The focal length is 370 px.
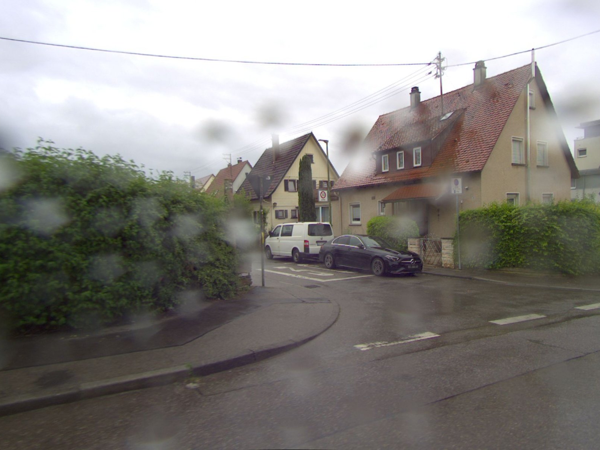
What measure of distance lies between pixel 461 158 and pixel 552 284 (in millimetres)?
7800

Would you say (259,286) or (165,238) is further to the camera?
(259,286)

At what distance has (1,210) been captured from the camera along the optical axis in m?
4.17

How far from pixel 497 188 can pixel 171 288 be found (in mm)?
16162

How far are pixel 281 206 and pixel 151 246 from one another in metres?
28.3

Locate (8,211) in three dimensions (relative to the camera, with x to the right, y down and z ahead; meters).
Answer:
(-3.33, -0.14, 4.17)

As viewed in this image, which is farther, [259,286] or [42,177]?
[259,286]

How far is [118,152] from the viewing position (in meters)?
4.92

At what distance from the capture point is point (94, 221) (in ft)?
15.3

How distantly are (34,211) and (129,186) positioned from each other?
1112mm

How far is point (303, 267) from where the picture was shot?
15017 mm

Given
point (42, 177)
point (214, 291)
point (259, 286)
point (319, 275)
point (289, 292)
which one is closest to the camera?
point (42, 177)

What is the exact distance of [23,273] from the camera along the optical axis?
433cm

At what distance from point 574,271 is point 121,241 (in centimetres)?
1438

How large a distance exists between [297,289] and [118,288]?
5.32 metres

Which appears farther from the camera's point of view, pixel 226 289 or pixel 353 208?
pixel 353 208

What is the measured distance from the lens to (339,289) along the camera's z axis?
10.1 metres

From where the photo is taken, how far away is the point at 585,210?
1314 cm

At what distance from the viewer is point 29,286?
4.37 m

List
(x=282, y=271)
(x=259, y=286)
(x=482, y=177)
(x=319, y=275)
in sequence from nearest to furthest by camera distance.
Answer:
1. (x=259, y=286)
2. (x=319, y=275)
3. (x=282, y=271)
4. (x=482, y=177)

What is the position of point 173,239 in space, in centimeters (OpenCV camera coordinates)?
(-198, 23, 576)

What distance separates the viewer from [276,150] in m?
37.3

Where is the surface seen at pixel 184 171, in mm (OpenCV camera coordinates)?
(-1885, -845, 5999)
